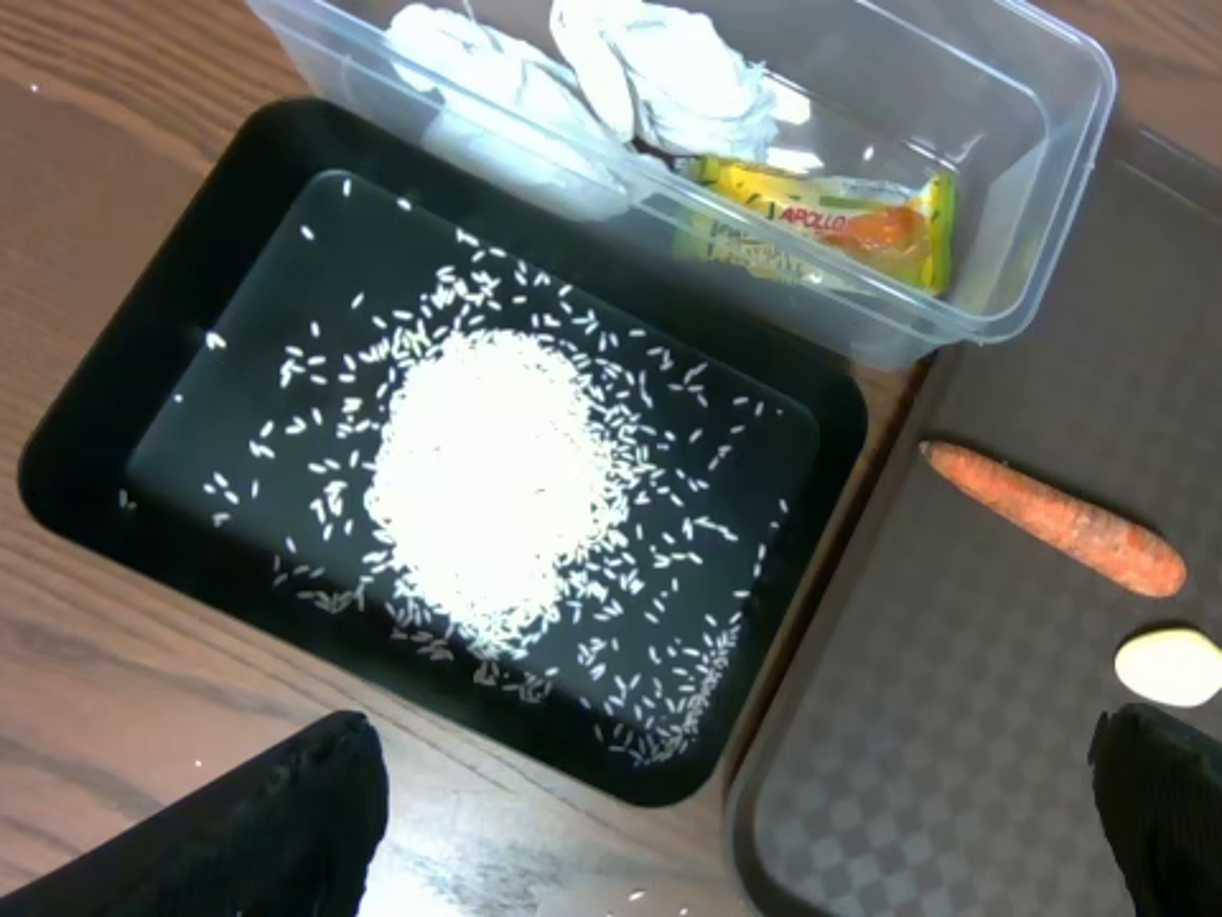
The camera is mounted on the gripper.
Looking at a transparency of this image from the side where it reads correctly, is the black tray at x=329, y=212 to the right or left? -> left
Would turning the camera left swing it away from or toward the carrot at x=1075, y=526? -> away from
